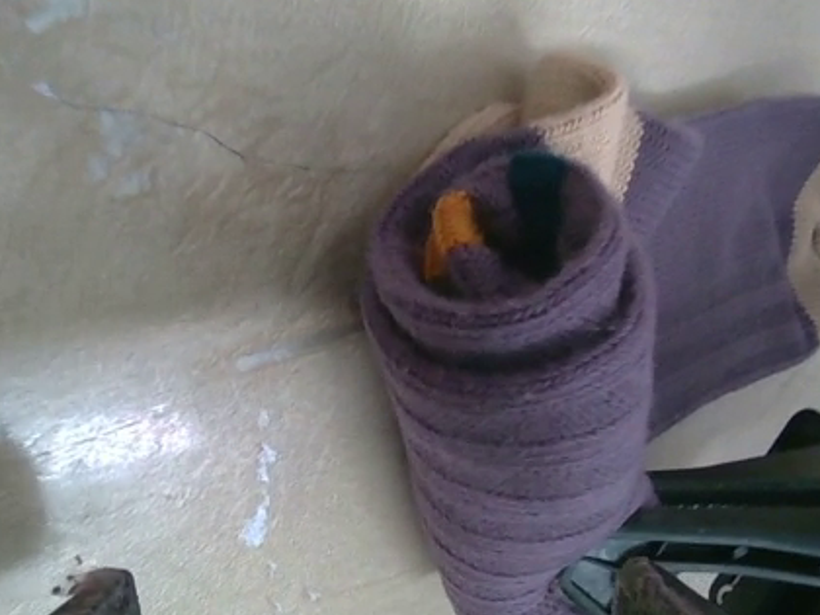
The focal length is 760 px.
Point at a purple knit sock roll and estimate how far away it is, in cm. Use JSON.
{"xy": [518, 375], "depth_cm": 10.8}
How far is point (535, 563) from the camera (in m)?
0.132
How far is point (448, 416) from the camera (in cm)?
11.5
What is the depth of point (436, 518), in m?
0.135
